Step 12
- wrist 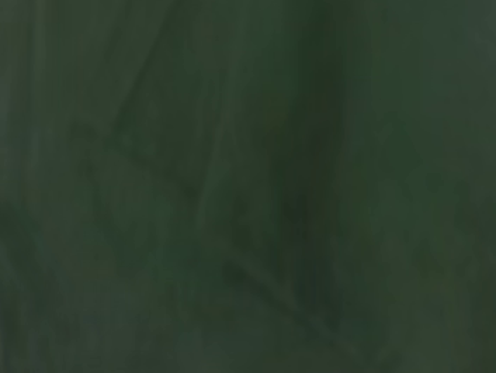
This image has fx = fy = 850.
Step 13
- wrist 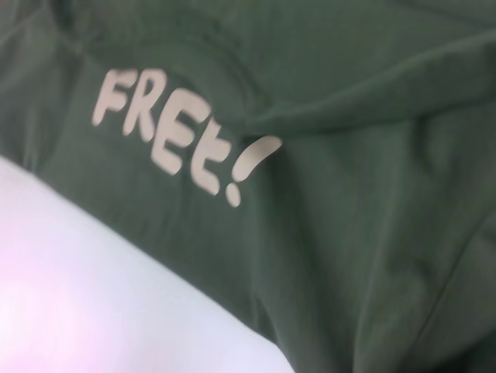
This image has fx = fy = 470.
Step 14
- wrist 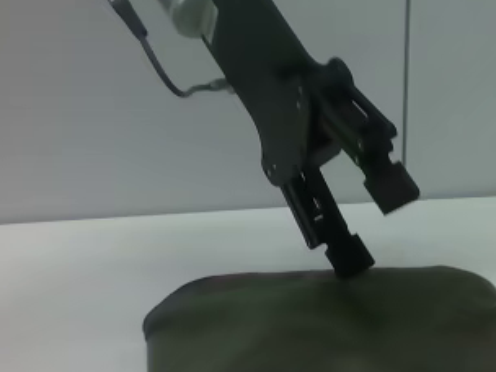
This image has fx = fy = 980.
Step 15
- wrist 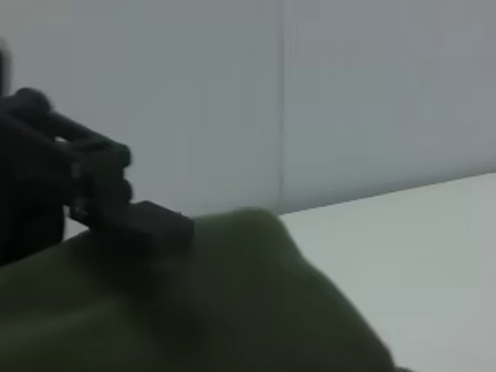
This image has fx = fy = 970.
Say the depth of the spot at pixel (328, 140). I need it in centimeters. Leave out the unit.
111.6

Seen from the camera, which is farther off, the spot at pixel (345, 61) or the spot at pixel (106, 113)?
spot at pixel (345, 61)

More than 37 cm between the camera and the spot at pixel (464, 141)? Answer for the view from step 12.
no

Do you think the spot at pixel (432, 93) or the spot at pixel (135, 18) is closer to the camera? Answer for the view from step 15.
spot at pixel (135, 18)

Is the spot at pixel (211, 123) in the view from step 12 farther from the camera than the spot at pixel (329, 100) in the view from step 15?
no

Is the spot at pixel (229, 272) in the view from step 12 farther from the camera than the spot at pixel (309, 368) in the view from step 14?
no

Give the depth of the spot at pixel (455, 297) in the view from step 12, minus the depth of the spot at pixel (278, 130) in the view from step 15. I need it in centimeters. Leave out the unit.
-86.1

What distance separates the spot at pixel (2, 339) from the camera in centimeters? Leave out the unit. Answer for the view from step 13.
38.6

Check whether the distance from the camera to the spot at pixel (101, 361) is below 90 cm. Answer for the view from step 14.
yes

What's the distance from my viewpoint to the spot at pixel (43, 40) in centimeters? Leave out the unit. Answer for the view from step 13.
41.7

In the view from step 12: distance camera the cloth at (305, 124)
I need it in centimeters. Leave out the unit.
23.4

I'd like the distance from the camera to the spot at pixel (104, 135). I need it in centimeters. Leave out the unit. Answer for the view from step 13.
35.3

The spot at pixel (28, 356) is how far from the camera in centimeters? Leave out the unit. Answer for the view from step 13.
36.1

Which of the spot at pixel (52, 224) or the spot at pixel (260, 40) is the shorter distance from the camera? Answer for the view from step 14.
spot at pixel (260, 40)

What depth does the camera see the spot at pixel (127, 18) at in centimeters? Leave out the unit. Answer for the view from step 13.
36.3

